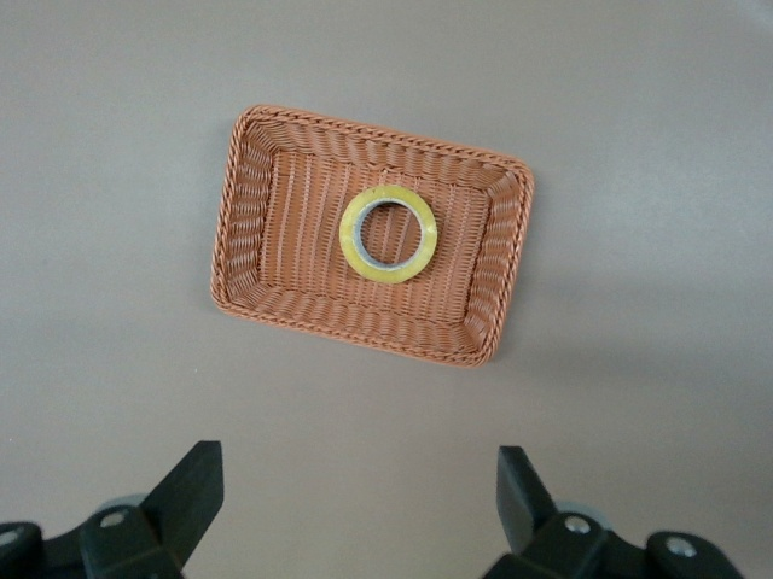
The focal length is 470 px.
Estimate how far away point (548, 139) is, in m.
0.56
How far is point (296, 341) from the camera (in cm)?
61.4
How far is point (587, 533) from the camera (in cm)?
10.1
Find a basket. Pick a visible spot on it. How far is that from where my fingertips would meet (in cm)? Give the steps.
Where the fingertips would meet: at (360, 471), depth ≈ 16.4 cm
Basket: at (240, 240), depth ≈ 57.2 cm
Forward = object depth − fingertip depth = 57.2 − 16.4 = 40.8 cm
Right of the fingertips ≈ -17.2 cm
Down from the fingertips ≈ -12.8 cm
Distance = √(forward² + right² + down²) = √(40.8² + (-17.2)² + (-12.8)²) = 46.1 cm
